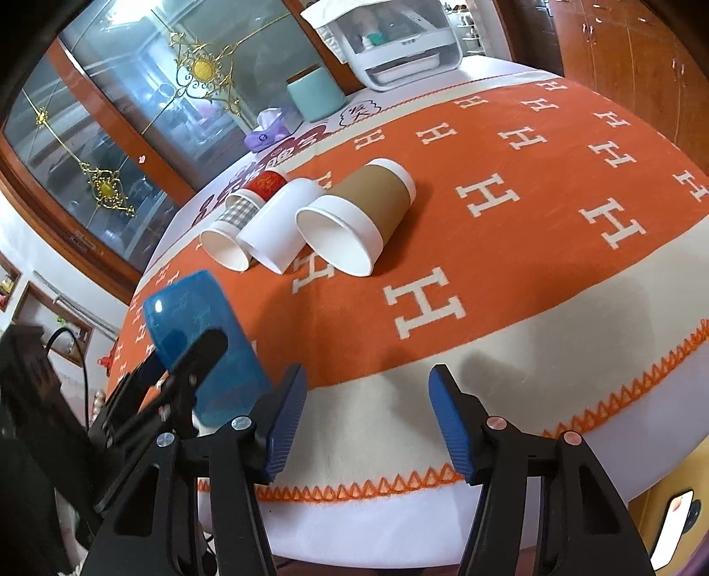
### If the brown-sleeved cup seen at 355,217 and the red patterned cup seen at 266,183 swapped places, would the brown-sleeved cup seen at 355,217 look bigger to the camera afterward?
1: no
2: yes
1

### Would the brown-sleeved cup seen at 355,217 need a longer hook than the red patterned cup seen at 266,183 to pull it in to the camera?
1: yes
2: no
2

